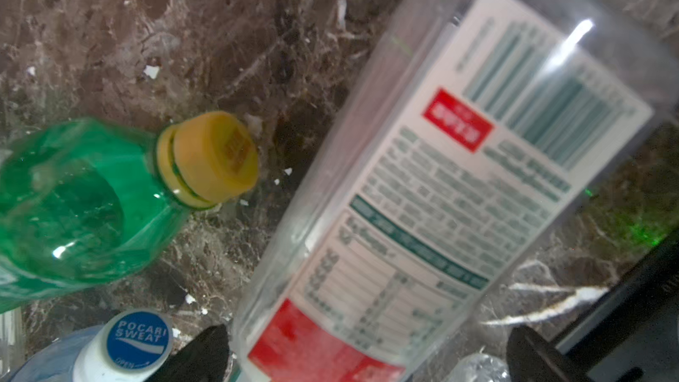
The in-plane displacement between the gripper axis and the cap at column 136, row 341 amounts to 4.1 inches to the left and 1.3 inches down.
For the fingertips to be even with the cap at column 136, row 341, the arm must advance 0.8 inches.
